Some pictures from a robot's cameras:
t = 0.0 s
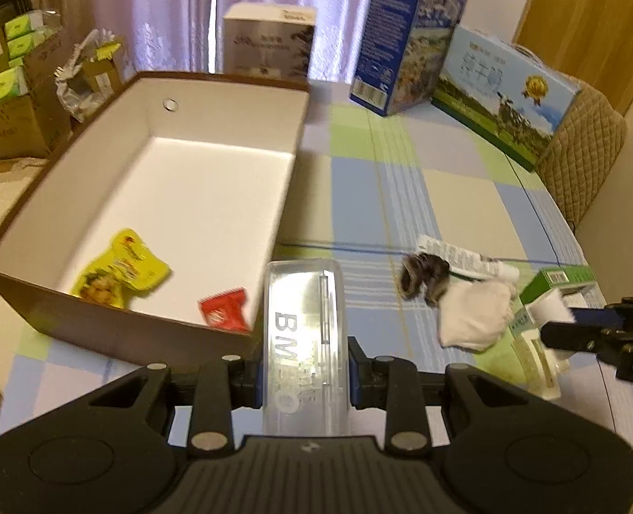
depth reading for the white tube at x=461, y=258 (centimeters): 39.6
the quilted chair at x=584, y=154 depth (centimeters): 71.3
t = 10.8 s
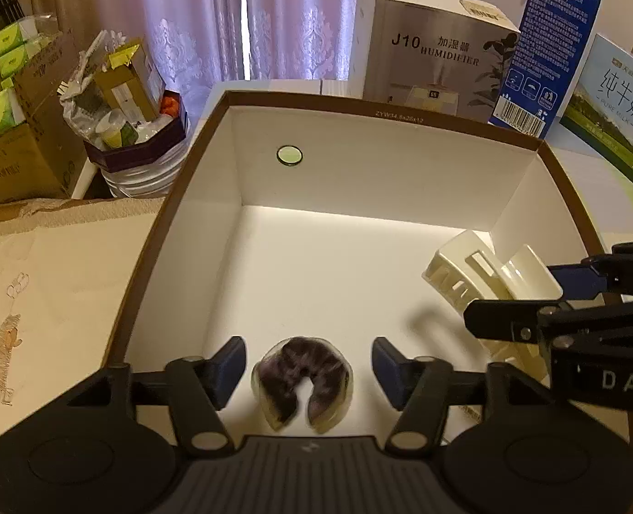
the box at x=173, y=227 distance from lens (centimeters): 15.7
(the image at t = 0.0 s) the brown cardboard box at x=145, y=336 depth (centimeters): 20.4
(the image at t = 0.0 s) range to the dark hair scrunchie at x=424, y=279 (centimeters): 35.3
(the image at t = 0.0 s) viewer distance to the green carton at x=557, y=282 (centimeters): 33.8
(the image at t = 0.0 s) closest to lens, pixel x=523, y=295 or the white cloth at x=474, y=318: white cloth at x=474, y=318
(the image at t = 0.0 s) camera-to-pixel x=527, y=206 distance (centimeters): 50.9
